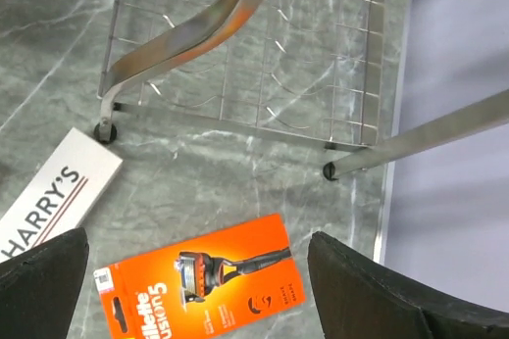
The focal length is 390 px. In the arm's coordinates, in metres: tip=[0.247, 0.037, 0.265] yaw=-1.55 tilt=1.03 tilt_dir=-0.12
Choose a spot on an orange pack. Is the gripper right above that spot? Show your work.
Orange pack: pixel (199, 290)
Spot straight below the gripper: (148, 241)
Gap right in the picture ~ 0.050 m
Gap up in the picture ~ -0.049 m
Picture right, in the arm's axes = (cos(yaw), sin(yaw)) = (cos(-1.55), sin(-1.55)) = (0.021, -1.000)
Picture up, in the arm's axes = (-sin(yaw), cos(yaw)) = (1.000, 0.021)
Move = gap right * picture right + gap up * picture up = 0.050 * (0.021, -1.000) + (-0.049) * (1.000, 0.021) = (-0.048, -0.051) m
Goal = tip + move = (0.247, 0.037) + (-0.048, -0.051) = (0.199, -0.014) m
Length of the move = sqrt((-0.048)**2 + (-0.051)**2) = 0.070 m
Lined up (within 0.02 m)? 0.070 >= 0.02, so no
